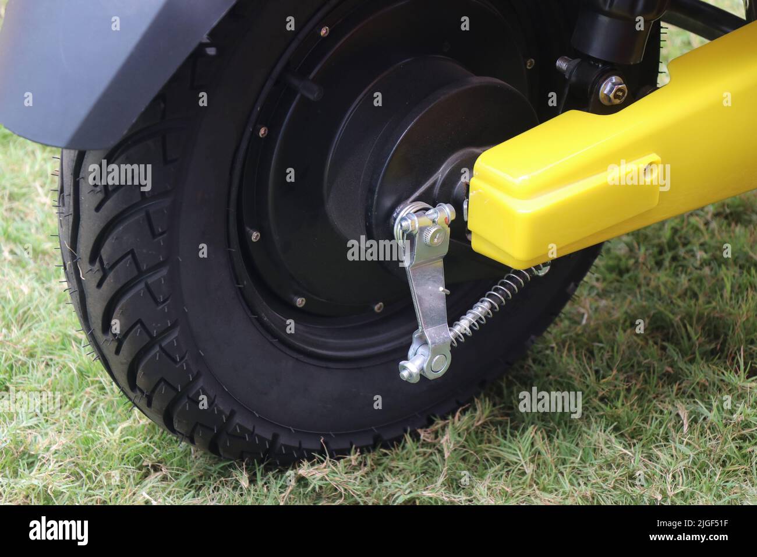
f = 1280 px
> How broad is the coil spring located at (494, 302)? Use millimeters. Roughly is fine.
~15 mm.
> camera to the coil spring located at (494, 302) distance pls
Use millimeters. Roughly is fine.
~895 mm.
